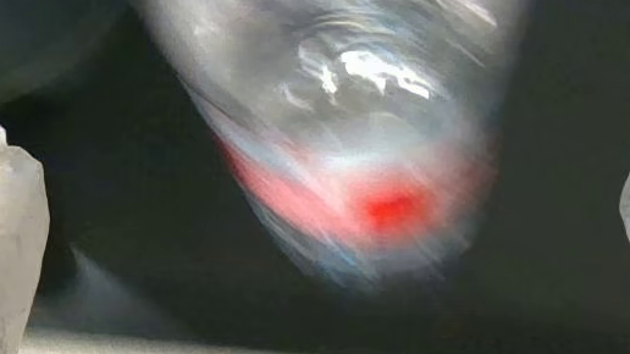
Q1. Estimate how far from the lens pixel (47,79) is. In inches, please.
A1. It's 10.6 inches away.

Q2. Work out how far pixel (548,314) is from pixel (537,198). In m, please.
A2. Somewhere around 0.037 metres.

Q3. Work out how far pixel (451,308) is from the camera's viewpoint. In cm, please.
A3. Maybe 24.1 centimetres.

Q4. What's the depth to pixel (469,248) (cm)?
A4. I'd estimate 24.8 centimetres.

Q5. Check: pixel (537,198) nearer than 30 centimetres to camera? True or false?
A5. True

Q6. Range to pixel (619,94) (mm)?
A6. Approximately 261 millimetres.

